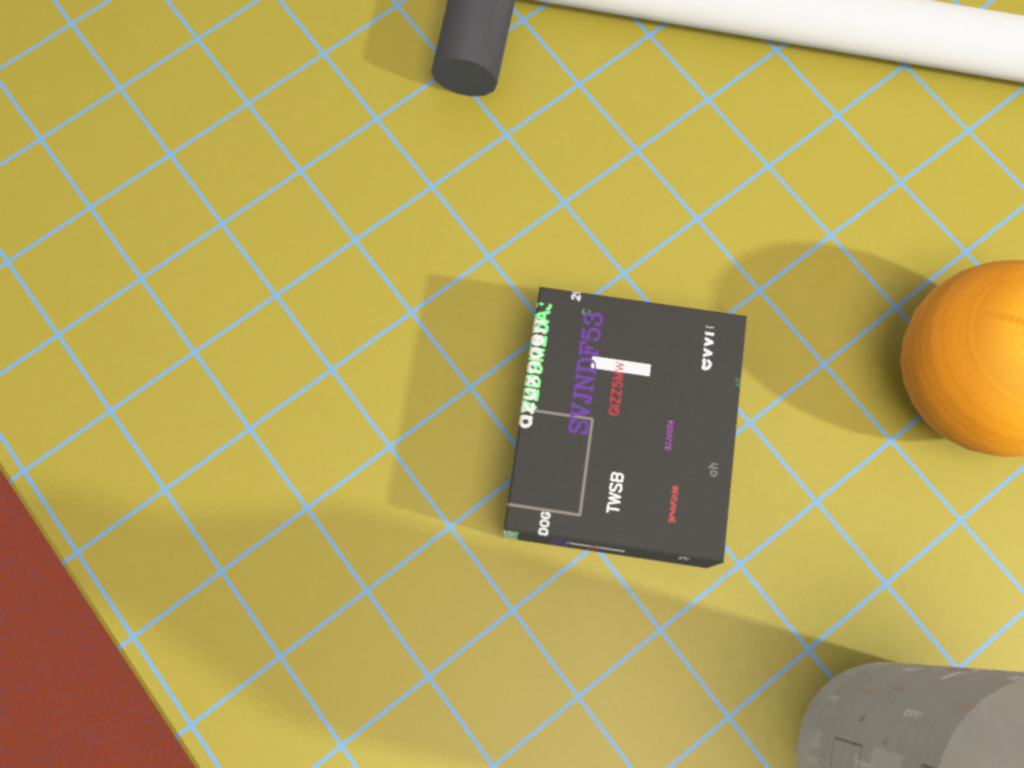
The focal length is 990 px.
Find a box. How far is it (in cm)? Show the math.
Location: (627, 428)
Endpoints: (612, 553), (648, 302)
Size in pixels = sqrt((648 - 612)**2 + (553 - 302)**2) = 254 px
Physical size ~ 8.9 cm
Distance from the camera = focal length * physical size / size in pixels = 990 * 8.9 / 254 = 34.7 cm
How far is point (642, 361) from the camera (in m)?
0.35
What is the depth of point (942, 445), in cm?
37.4
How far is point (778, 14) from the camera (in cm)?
39.4
